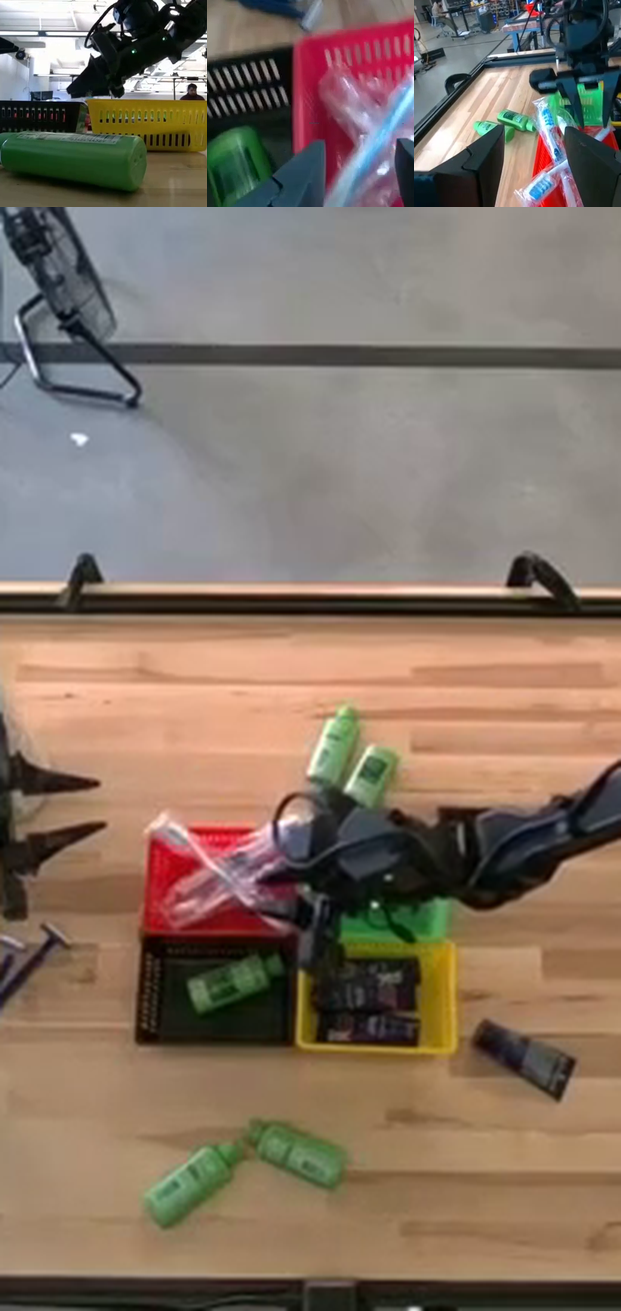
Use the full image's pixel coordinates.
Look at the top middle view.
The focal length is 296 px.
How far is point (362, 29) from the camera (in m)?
0.20
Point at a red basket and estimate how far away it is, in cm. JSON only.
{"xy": [358, 49], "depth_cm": 20.9}
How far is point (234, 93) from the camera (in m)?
0.22
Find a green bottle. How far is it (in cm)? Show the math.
Pixel: (233, 161)
Edge pixels: (208, 178), (265, 149)
Size in pixels = sqrt((265 - 208)^2 + (178 - 149)^2) = 64 px
True size ≈ 3.8 cm
Distance from the camera = focal length * true size / size in pixels = 296 * 3.8 / 64 = 17.6 cm
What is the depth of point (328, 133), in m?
0.20
